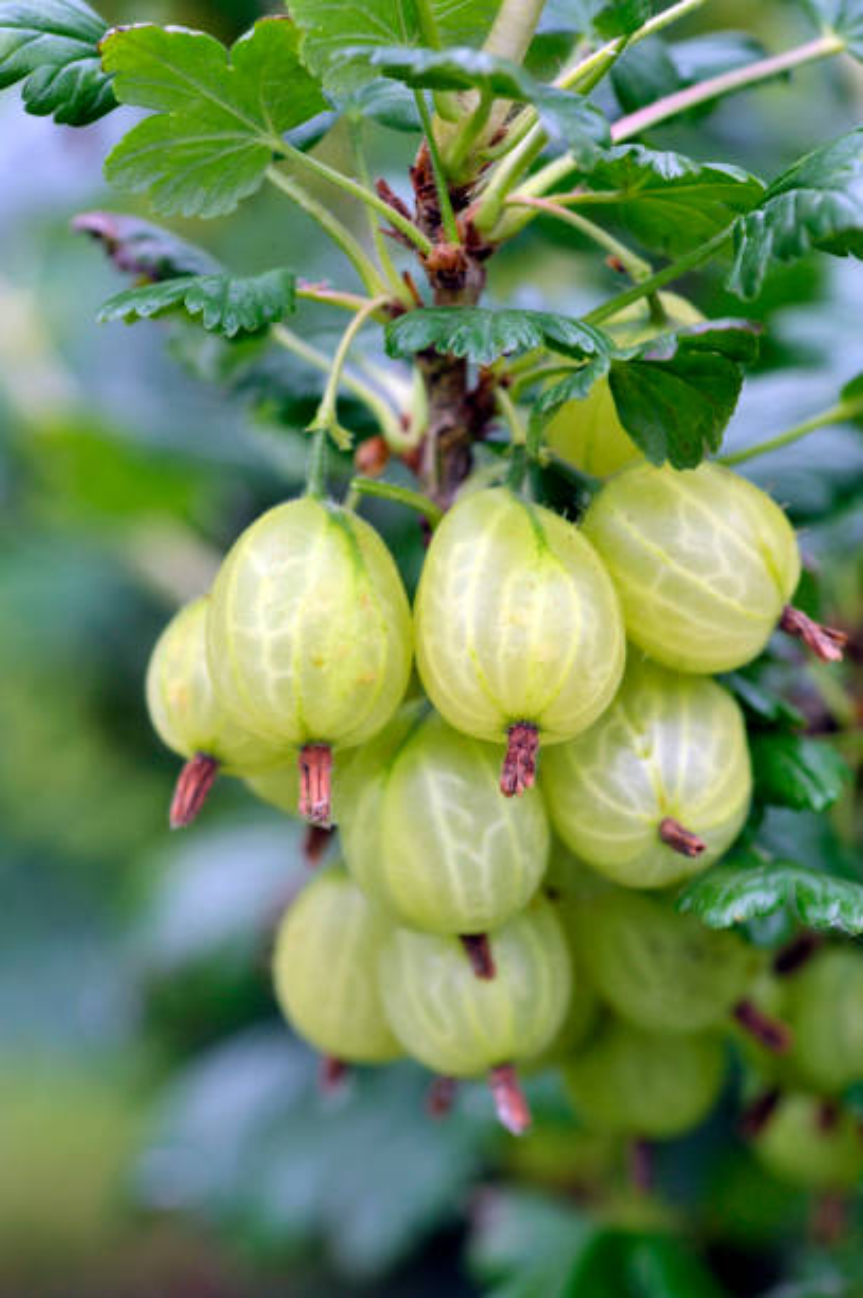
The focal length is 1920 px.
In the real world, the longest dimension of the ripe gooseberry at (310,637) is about 2.3 cm.
